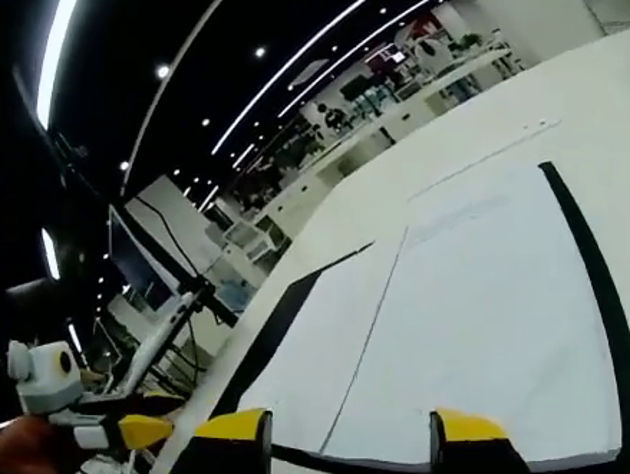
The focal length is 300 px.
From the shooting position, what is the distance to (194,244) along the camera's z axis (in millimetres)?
4323

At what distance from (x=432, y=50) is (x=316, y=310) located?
455.3 cm

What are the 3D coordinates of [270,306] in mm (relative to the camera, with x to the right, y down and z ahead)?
(-87, 133, 573)

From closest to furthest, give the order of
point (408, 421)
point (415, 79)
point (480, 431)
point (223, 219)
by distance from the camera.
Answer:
point (480, 431) < point (408, 421) < point (415, 79) < point (223, 219)

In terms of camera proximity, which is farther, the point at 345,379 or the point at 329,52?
the point at 329,52

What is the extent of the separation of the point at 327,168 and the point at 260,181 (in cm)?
251.4

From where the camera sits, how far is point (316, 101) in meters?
5.711

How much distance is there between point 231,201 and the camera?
5.426 metres

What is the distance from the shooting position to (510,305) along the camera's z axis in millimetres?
162

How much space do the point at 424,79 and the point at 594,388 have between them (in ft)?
15.141

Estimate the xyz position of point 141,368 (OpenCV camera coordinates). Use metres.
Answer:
(-0.336, 0.230, 0.467)

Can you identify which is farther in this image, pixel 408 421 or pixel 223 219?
pixel 223 219

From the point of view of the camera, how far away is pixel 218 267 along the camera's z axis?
4.215 meters

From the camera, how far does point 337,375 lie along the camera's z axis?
244 millimetres

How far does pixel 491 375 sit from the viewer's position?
134 mm

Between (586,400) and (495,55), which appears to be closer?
(586,400)

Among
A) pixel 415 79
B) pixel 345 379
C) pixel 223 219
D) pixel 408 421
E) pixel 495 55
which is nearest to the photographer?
pixel 408 421

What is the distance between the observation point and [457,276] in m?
0.228

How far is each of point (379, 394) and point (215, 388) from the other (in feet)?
1.226

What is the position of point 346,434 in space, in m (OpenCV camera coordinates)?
(0.020, 0.135, 0.177)

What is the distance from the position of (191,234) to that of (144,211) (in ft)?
2.944

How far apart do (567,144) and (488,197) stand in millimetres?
139

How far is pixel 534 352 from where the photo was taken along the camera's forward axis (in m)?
0.123
